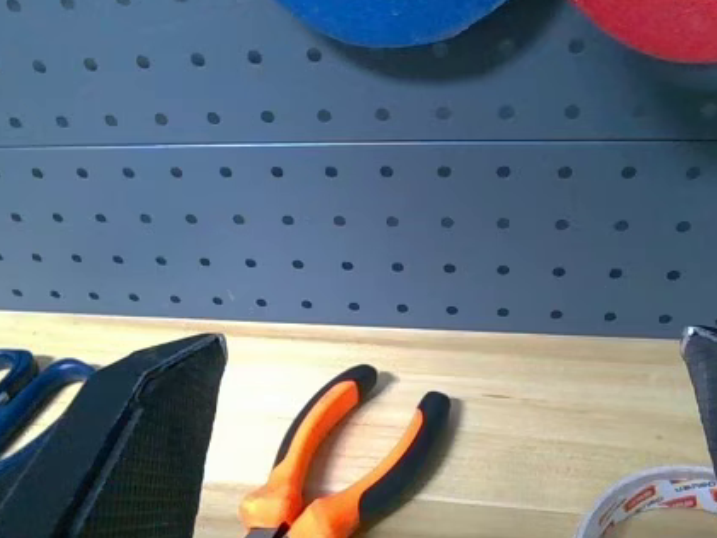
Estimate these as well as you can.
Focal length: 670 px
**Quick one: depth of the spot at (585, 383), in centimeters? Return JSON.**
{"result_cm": 28.2}

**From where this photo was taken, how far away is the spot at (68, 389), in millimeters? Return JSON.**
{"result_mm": 327}

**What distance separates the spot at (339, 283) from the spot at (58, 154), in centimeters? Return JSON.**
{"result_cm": 14.6}

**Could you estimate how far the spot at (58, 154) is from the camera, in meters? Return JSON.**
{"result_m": 0.327}

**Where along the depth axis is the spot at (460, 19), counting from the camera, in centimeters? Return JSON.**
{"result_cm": 23.5}

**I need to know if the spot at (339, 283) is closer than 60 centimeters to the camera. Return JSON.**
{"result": true}

